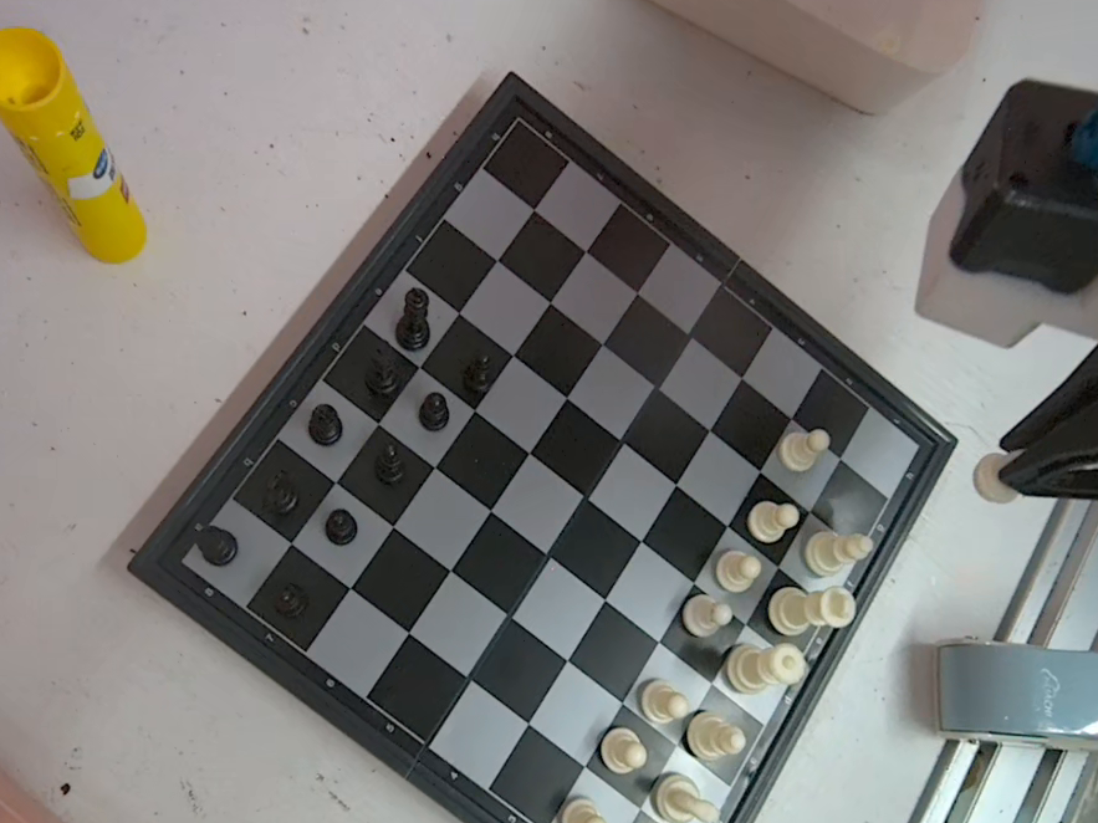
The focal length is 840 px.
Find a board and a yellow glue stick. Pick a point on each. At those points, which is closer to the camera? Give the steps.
Board: at (478, 633), depth ≈ 32.2 cm
Yellow glue stick: at (21, 68), depth ≈ 25.0 cm
Comparison: 25.0 < 32.2
Closer: yellow glue stick
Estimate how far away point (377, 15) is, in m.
0.373
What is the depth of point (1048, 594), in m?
0.396
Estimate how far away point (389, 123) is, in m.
0.367
